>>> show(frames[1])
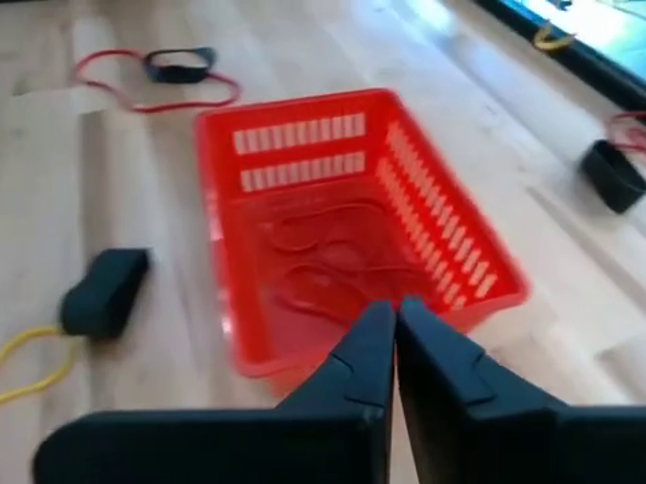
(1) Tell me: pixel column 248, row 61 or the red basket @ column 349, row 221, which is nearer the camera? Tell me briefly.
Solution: Closer: the red basket @ column 349, row 221
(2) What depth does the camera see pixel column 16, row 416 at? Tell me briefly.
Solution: Depth: 19.0 cm.
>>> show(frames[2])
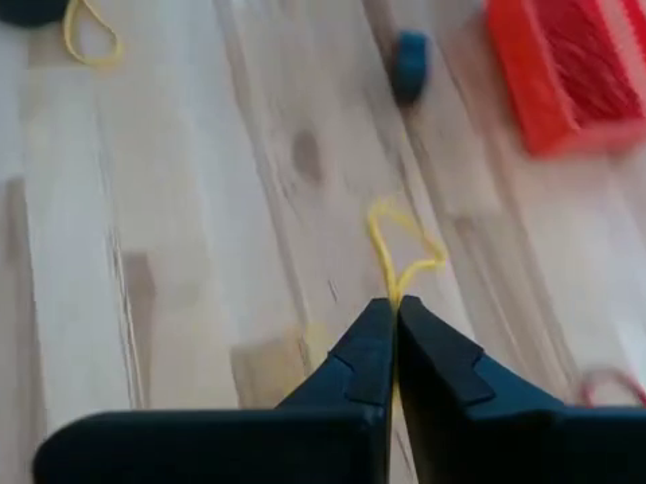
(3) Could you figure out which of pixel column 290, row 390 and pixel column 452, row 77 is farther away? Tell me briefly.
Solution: It's pixel column 452, row 77.
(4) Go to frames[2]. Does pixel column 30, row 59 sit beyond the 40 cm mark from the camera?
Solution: no
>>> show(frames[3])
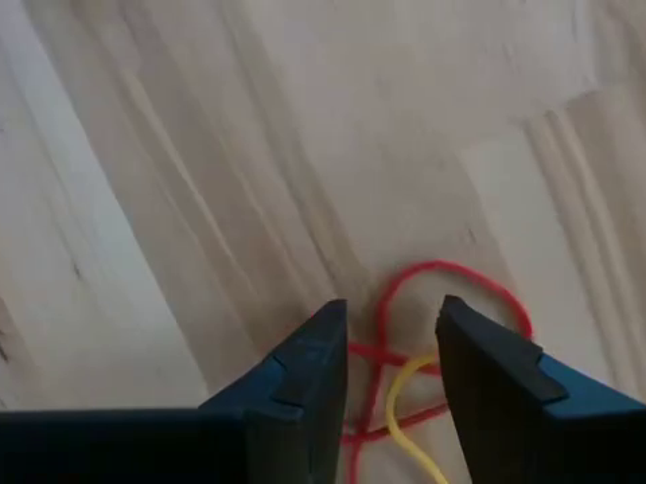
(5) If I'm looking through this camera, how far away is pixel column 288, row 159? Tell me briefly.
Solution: 11.7 cm or so.
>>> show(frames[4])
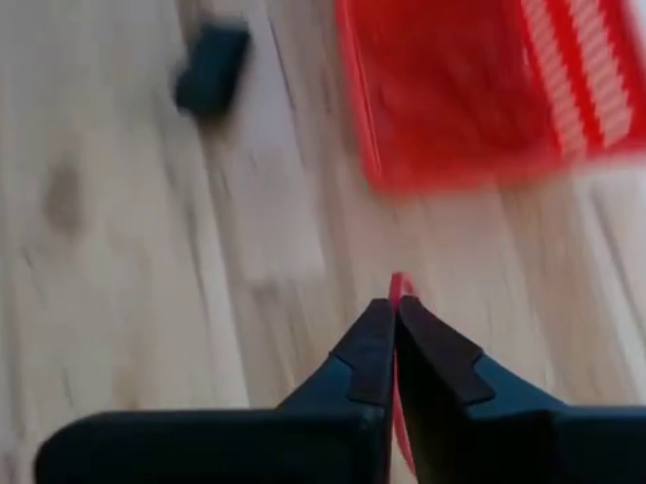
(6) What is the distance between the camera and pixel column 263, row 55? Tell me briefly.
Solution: 21.9 cm.
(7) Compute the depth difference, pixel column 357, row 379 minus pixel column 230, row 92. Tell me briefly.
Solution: -14.1 cm, approximately.
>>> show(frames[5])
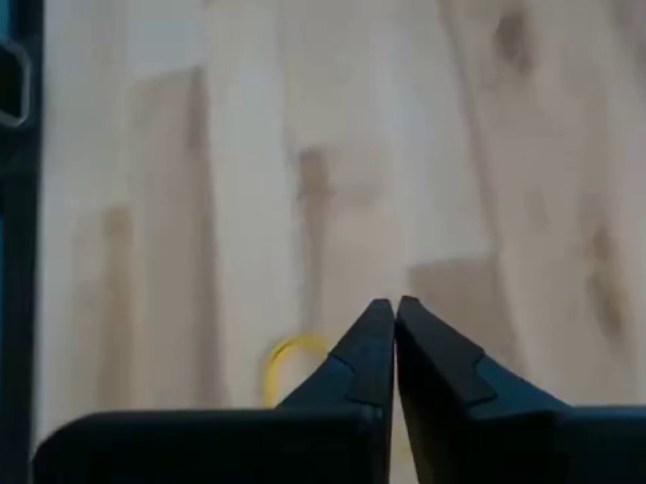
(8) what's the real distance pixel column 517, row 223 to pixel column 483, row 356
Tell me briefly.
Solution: About 13.2 cm, straight-line.
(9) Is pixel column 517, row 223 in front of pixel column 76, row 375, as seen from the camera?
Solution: yes
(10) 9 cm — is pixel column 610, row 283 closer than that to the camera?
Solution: no
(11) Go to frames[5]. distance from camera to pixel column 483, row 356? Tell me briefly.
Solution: Estimated at 7.1 cm.
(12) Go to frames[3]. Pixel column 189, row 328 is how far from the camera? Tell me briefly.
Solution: 12.5 cm from the camera.
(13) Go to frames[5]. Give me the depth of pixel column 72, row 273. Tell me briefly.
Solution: The depth is 22.7 cm.
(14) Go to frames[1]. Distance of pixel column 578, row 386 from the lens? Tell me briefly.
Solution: 19.3 cm from the camera.
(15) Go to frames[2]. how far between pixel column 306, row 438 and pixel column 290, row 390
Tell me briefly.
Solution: Estimated: 20.3 cm.
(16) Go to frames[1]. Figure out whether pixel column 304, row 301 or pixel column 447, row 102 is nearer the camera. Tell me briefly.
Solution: Pixel column 304, row 301, by the look of it.
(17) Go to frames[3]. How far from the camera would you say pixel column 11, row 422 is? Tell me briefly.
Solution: 3.6 cm from the camera.
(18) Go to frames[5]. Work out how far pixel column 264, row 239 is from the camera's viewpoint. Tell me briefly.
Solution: It's roughly 20.9 cm from the lens.
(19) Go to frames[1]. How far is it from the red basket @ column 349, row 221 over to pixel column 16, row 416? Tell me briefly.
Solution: approx 18.0 cm
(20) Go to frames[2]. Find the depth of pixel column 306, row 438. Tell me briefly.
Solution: It's roughly 3.4 cm from the lens.
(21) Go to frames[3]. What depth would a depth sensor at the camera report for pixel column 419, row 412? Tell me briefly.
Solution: It's 11.9 cm away.
